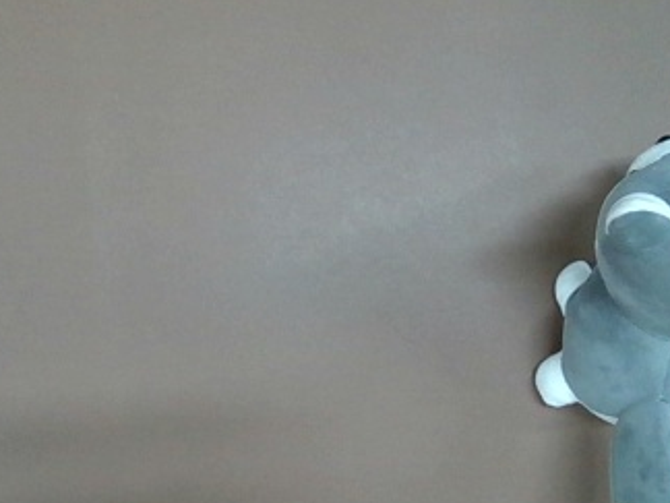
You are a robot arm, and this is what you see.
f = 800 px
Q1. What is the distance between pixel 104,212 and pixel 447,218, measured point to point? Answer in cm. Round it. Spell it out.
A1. twenty-seven centimetres

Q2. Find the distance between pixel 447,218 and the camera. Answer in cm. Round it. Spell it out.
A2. sixty-three centimetres

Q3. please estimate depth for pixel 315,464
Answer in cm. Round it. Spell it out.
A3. sixty-two centimetres

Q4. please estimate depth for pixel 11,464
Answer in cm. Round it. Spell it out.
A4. sixty centimetres

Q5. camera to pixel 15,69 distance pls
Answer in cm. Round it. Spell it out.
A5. sixty-one centimetres

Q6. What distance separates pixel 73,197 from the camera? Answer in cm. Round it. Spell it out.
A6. sixty-one centimetres

